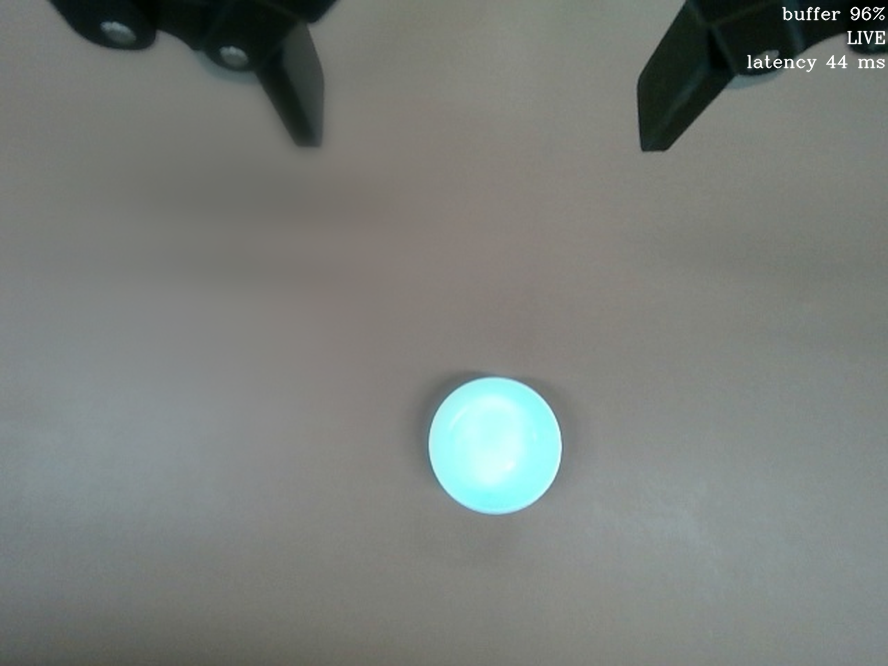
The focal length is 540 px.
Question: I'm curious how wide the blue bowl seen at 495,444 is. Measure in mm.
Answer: 122

